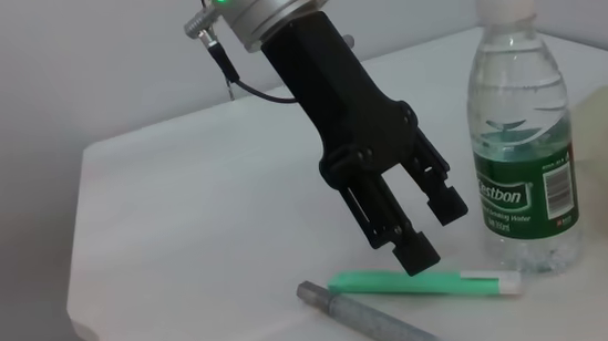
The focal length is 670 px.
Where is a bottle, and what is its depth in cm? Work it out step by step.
Pixel: (517, 101)
Edge pixels: (471, 133), (570, 123)
Apparent size = √((570 − 471)² + (133 − 123)²) = 100 px
True size ≈ 5.6 cm
Distance from the camera = focal length × true size ÷ apparent size = 670 × 5.6 ÷ 100 = 37.5 cm
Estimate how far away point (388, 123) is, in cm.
36.2
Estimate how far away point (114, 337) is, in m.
0.448
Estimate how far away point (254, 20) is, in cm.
36.2
